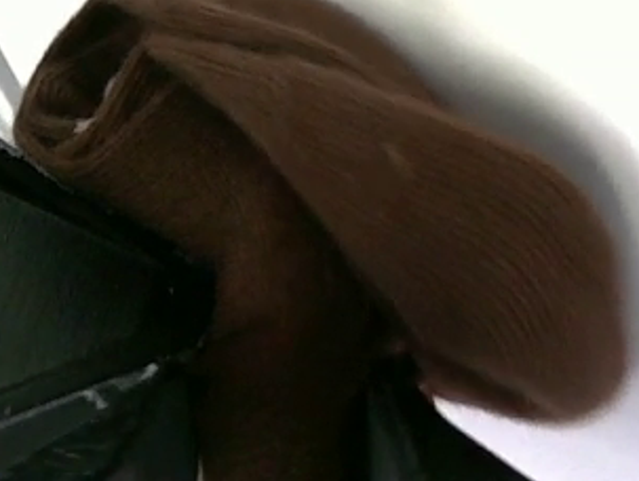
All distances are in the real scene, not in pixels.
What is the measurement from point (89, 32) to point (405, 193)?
0.061m

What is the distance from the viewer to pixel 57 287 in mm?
113

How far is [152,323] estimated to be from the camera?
0.392ft

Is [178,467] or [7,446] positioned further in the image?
[7,446]

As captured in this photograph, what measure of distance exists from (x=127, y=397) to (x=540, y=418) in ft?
0.189

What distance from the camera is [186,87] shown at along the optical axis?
0.117 m

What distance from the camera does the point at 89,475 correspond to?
0.286ft

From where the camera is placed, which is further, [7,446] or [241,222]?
[7,446]

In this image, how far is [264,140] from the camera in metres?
0.105

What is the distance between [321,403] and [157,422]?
27mm

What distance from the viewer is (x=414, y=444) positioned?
0.097m

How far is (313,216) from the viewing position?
0.116 m

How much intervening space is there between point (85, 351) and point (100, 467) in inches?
1.03

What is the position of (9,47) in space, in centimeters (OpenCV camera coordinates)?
(-7.7, -4.8, 20.5)

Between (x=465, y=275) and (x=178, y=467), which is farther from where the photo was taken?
(x=178, y=467)

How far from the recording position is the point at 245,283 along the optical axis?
0.389 ft

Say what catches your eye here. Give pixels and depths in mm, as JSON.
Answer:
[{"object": "dark brown sock", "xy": [441, 224], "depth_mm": 100}]

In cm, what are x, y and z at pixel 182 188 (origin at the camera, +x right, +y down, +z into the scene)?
(-2.0, -0.7, 12.0)
